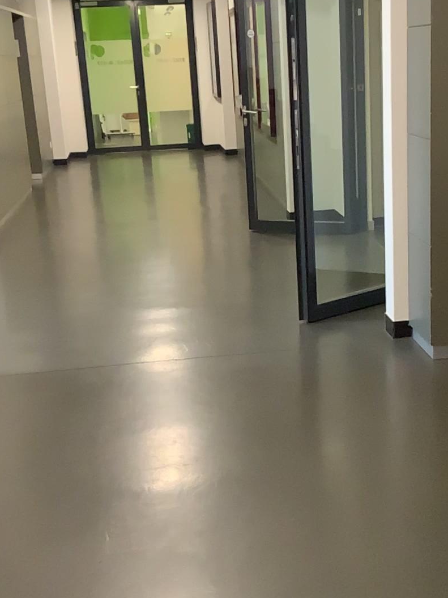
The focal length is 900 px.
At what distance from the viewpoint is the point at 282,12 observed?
479cm

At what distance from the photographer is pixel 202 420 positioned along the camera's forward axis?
12.7 feet

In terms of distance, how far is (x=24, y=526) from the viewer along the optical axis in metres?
3.09

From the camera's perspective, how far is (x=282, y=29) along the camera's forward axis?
481 cm

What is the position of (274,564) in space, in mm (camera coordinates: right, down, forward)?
(155, 807, 2751)

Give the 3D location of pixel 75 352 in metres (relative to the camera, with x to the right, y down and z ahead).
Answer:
(-0.78, 0.28, 4.84)

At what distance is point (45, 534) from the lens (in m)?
3.02

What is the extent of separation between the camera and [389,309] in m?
4.86

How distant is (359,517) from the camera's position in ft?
9.79

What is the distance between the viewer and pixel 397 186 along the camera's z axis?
14.6 feet

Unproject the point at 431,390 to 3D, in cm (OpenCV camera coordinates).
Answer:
(95, 42, 407)

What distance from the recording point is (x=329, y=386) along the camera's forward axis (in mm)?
4172
